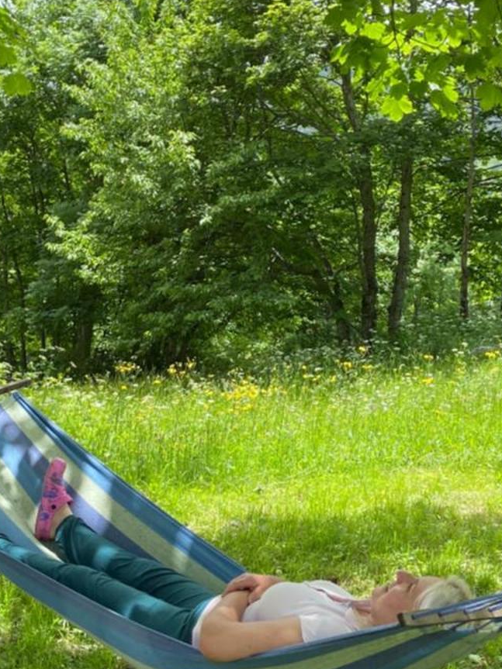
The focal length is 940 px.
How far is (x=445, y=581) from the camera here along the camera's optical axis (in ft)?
7.01

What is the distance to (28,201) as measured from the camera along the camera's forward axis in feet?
54.2

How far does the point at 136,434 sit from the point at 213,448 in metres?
0.47

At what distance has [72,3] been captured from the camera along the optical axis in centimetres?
1469

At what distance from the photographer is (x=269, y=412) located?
5673mm

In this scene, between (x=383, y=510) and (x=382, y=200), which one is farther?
(x=382, y=200)

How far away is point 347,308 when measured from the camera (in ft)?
38.0

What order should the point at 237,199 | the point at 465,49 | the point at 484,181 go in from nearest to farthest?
the point at 465,49 → the point at 237,199 → the point at 484,181

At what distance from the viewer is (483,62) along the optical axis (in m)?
2.82

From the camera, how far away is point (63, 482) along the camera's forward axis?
3.17 meters

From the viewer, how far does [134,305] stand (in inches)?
428

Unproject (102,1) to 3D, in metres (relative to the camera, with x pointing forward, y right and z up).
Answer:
(14.59, -2.38, 5.32)

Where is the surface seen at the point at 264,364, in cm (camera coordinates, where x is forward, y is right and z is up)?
(949, 13, -29)

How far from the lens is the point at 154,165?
34.0 feet

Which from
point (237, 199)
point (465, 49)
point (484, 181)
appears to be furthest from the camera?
point (484, 181)

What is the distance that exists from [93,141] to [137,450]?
709cm

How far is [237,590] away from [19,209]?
49.9 ft

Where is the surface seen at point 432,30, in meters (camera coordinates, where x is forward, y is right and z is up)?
(3.16, 0.61, 1.03)

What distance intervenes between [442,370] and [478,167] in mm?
5274

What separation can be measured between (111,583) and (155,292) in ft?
26.5

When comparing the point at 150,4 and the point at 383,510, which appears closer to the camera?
the point at 383,510

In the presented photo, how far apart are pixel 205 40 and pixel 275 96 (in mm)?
1006

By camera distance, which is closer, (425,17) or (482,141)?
(425,17)
